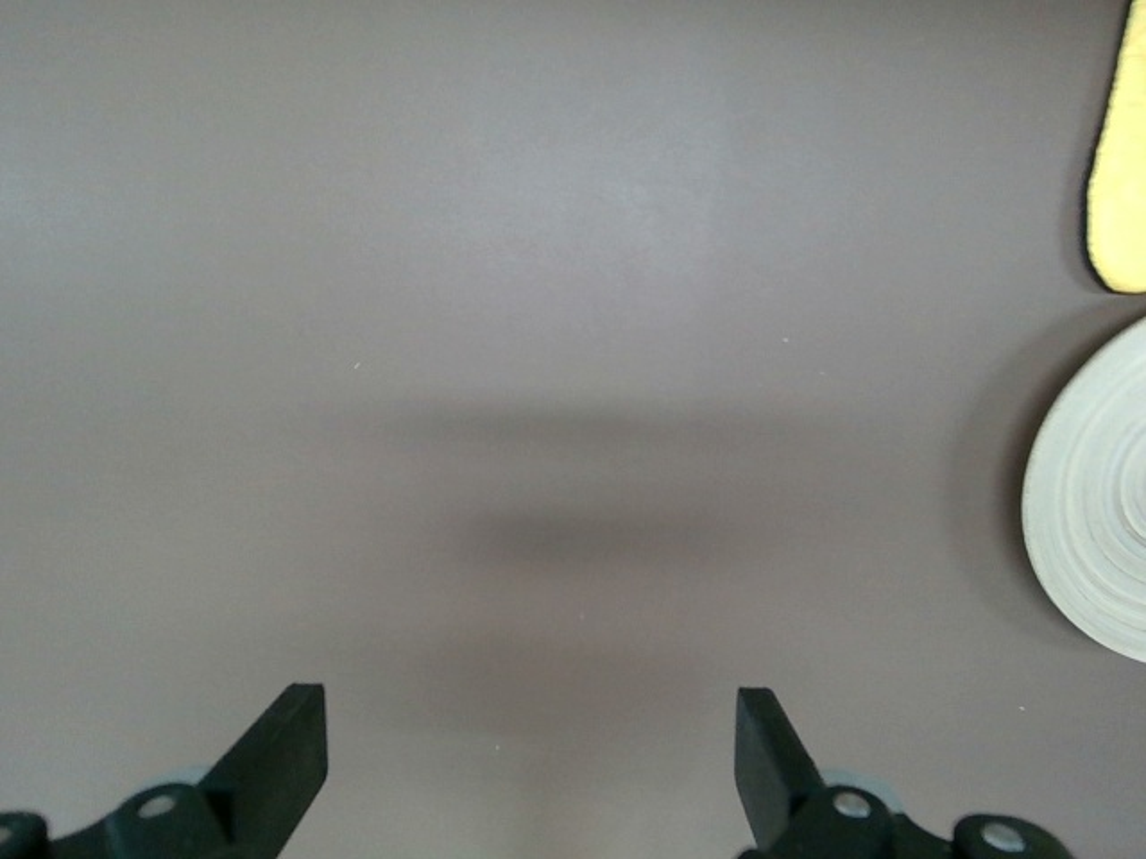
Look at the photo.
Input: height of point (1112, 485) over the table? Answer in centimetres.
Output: About 2.0 cm.
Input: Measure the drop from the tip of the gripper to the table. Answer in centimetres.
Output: About 39.6 cm.
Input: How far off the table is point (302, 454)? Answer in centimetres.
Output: About 0.0 cm.
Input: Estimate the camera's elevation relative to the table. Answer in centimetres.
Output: About 54.4 cm.
